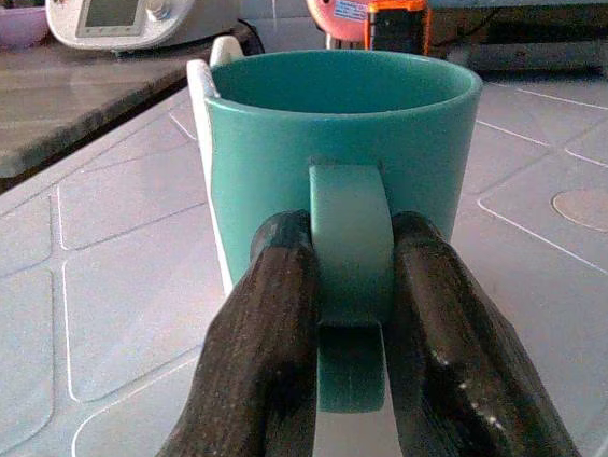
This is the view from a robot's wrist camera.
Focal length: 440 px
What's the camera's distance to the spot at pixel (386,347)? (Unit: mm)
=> 77 mm
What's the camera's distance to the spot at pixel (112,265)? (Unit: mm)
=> 207 mm
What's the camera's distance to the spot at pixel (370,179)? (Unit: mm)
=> 89 mm
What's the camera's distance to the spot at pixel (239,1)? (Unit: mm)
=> 846 mm
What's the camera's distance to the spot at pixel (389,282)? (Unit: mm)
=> 76 mm
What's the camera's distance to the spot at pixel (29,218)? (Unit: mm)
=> 252 mm
